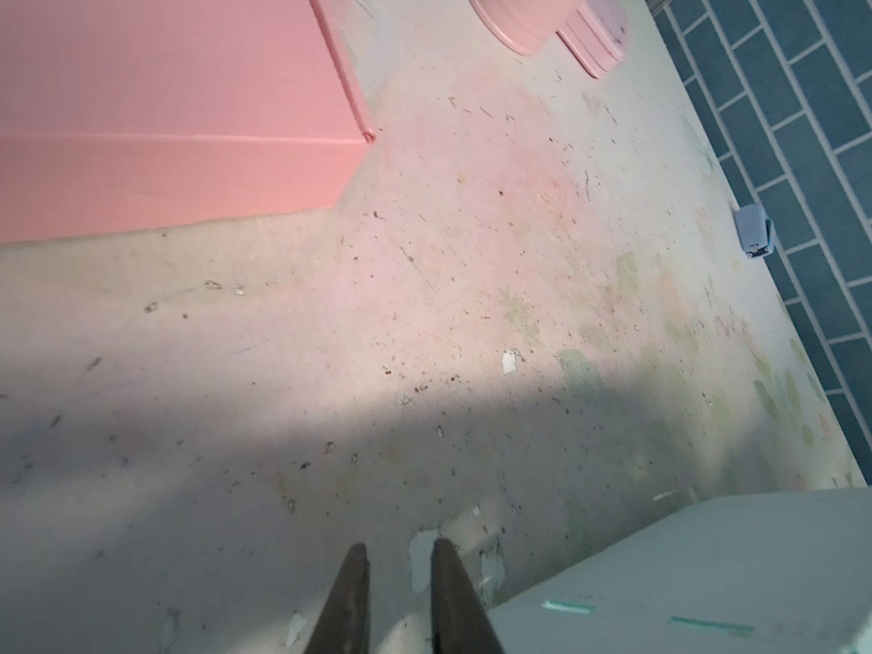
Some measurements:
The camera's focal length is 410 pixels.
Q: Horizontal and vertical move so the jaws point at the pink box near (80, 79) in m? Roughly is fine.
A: Adjust 0.08 m to the left and 0.09 m up.
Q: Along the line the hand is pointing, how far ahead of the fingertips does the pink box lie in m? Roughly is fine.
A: Around 0.06 m to go.
